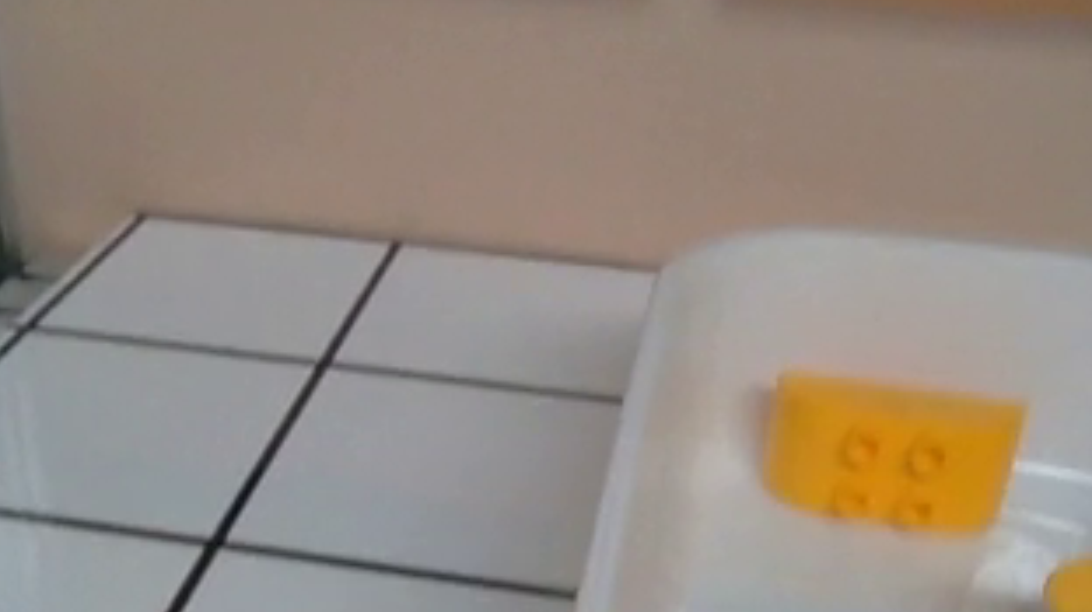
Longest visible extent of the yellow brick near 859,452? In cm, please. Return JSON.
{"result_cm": 6.2}

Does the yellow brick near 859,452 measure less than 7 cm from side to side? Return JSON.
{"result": true}

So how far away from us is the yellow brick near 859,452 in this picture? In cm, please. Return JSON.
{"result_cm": 35.5}

